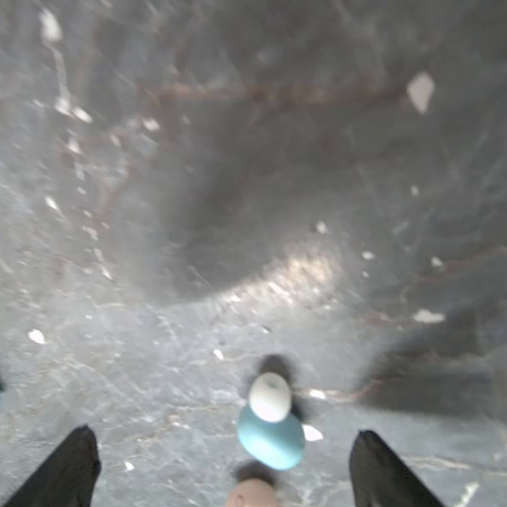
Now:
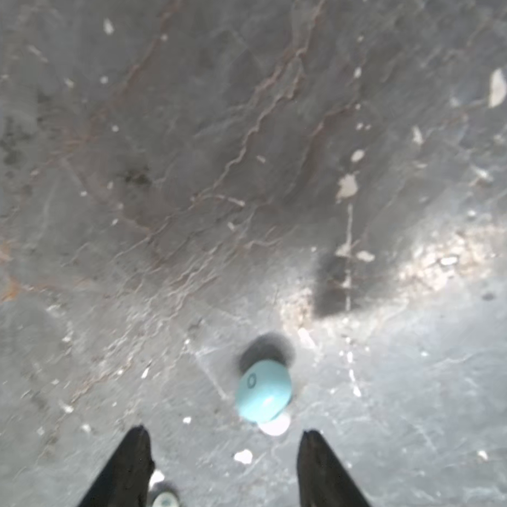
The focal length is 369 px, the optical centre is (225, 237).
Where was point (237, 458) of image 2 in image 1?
[32, 337]
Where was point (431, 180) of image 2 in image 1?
[118, 22]
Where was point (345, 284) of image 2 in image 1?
[72, 147]
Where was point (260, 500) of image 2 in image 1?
[58, 384]
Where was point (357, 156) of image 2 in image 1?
out of view
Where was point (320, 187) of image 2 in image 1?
[26, 25]
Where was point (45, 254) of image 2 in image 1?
out of view
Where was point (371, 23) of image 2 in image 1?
out of view
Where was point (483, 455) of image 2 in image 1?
[219, 354]
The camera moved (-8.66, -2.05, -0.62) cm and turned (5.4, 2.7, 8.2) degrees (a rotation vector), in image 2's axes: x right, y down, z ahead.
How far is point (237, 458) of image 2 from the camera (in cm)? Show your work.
Match in image 1: (32, 337)
Lens distortion: small, but non-square pixels can throw off triangulation
Depth: about 15.3 cm
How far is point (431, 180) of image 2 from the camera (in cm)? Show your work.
Match in image 1: (118, 22)
Lens distortion: small, but non-square pixels can throw off triangulation
Depth: about 9.3 cm
